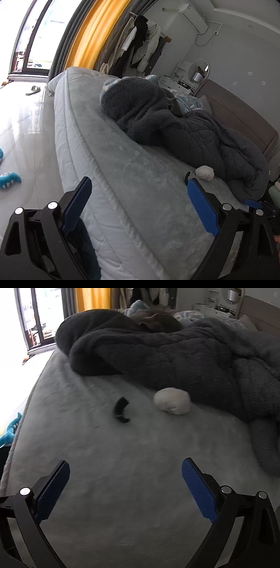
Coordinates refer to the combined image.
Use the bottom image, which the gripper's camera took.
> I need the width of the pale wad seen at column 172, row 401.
1.8 inches
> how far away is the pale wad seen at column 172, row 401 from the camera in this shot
9.6 inches
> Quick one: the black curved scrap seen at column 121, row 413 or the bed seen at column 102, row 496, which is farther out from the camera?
the black curved scrap
